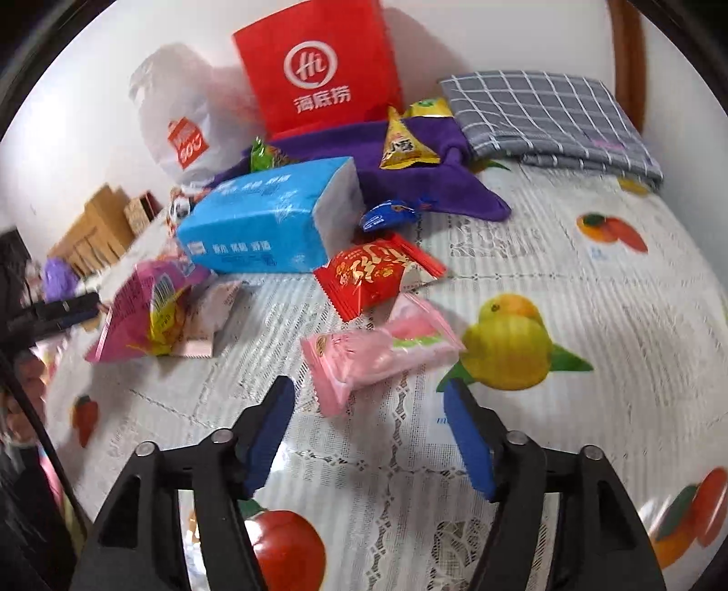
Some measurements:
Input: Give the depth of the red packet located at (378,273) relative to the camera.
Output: 6.3 in
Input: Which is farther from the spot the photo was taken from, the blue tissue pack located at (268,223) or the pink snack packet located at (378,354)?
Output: the blue tissue pack
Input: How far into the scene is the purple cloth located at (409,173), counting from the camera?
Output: 8.4 in
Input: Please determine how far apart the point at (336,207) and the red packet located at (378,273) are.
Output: 2.7 in
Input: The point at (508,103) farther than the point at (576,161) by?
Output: 2.2 in
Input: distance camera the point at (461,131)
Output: 11.0 in
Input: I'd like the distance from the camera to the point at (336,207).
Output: 7.6 in
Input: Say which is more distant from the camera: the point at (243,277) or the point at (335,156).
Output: the point at (335,156)
